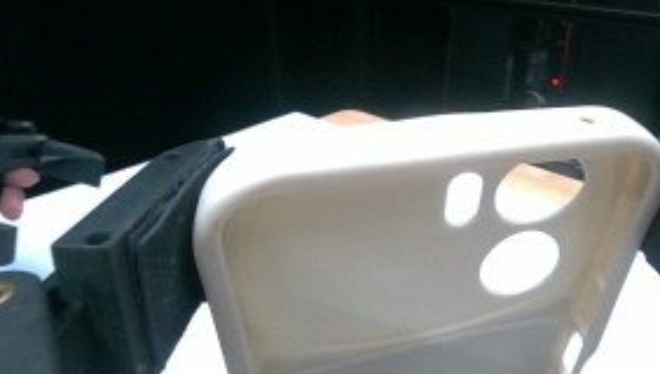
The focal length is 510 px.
How far does the cream phone case seen at (415, 267) lie from the point of view of this shot in m?
=> It's 0.09 m away.
Is the gap between the camera and the surface at (443, 36) smaller than 0.8 m? Write 1 for yes and 0 for no.
=> 0
Which one is farther, camera-wise: the surface at (513, 300) or the surface at (141, 45)?
=> The surface at (141, 45) is the farther one.
Say whether the surface at (267, 80) is located less than 1.2 m from the camera that shot this. Write 1 for yes and 0 for no.
=> 0
So how far away from us is the surface at (275, 73) in this picture in m?
=> Depth: 1.54 m.
I need to know: is the surface at (424, 29) nearer the camera than the surface at (101, 89) is? Write 1 for yes and 0 for no.
=> 0
Please estimate how far the surface at (275, 73) lies from the cream phone case seen at (415, 267). I need it in m.
=> Roughly 1.50 m in a straight line.
